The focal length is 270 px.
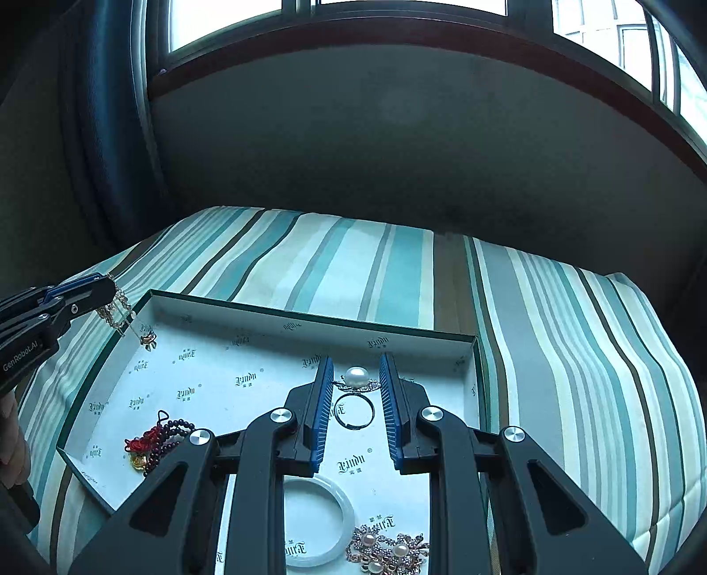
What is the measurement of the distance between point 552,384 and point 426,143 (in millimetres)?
526

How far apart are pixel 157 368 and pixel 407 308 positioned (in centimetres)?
26.4

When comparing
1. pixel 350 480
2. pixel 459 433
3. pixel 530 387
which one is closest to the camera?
pixel 459 433

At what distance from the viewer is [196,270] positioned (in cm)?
34.6

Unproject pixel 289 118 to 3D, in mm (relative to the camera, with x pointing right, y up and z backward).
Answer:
(-157, 423, -531)

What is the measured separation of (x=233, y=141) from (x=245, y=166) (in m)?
0.084

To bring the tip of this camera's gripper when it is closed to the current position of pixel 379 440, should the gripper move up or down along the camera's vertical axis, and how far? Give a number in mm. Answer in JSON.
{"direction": "down", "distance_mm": 65}

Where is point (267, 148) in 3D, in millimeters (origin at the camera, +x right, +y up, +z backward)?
(-224, 378, -593)

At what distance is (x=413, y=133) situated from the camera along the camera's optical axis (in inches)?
19.83

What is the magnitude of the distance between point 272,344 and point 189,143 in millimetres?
752

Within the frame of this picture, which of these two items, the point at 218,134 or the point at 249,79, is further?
the point at 218,134

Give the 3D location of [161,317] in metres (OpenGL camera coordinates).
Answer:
(-0.219, -0.024, -0.250)

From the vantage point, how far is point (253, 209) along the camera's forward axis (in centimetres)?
48.7

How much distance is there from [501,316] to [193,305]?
331mm

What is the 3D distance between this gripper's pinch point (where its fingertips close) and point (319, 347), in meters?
0.105

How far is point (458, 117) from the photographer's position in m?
0.452

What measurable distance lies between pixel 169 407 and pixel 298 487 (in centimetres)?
13.2

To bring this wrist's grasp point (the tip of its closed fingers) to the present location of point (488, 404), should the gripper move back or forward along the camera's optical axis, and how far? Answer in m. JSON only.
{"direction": "forward", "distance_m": 0.028}

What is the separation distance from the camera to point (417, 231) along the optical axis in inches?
15.90

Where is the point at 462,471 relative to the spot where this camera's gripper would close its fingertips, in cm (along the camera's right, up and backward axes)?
(2.6, -0.7, 7.6)

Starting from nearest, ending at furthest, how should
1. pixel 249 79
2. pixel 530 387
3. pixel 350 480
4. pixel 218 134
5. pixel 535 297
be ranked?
1. pixel 350 480
2. pixel 530 387
3. pixel 535 297
4. pixel 249 79
5. pixel 218 134

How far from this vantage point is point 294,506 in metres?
0.136

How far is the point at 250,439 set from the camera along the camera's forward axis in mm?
65

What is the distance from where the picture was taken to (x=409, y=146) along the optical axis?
52.6cm

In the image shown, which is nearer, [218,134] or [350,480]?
[350,480]

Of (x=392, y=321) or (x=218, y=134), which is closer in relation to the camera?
(x=392, y=321)

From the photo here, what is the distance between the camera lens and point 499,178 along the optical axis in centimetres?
51.6
